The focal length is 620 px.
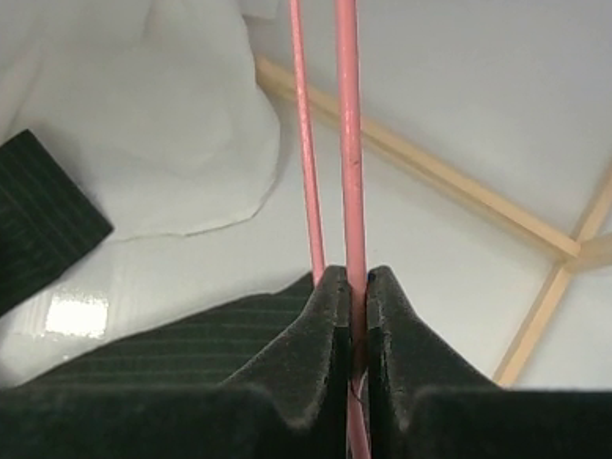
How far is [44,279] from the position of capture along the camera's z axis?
53.9 cm

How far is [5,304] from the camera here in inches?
21.20

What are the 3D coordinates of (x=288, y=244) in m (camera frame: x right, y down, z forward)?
(-0.014, 0.013, 0.545)

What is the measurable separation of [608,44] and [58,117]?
518 millimetres

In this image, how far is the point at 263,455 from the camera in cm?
4.0

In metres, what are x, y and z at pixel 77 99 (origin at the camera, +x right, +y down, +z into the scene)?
(-0.203, -0.116, 0.569)

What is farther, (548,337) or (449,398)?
(548,337)

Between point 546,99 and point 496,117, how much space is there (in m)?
0.053

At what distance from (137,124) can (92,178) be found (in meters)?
0.061

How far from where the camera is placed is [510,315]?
20.84 inches

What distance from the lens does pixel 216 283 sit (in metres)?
0.542

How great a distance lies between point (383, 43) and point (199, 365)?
332 millimetres

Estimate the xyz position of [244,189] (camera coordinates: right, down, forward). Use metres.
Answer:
(-0.053, -0.035, 0.549)

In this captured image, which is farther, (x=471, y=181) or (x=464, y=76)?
(x=464, y=76)

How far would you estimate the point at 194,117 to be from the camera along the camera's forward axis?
0.556 meters

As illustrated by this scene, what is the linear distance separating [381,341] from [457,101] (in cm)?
50.4

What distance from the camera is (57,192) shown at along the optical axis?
1.741 ft

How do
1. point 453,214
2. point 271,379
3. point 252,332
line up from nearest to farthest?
point 271,379, point 252,332, point 453,214

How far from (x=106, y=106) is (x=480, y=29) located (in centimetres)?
35.5

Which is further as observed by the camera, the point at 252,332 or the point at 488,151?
the point at 488,151

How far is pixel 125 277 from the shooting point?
21.45 inches

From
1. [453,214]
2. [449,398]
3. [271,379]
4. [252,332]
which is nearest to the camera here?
[449,398]

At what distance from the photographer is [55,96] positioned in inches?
22.45
